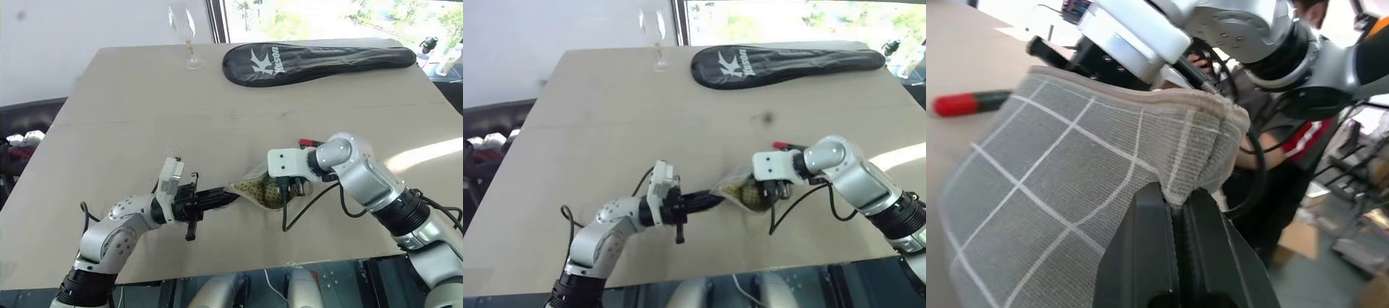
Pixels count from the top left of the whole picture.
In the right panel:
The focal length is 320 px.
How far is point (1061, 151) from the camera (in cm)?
14.0
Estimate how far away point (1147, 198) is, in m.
0.08
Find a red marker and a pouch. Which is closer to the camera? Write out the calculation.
Red marker: at (971, 102), depth ~ 29.5 cm
Pouch: at (1081, 184), depth ~ 12.6 cm
Compare the depths: 12.6 < 29.5
Closer to the camera: pouch
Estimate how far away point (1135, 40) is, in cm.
16.7
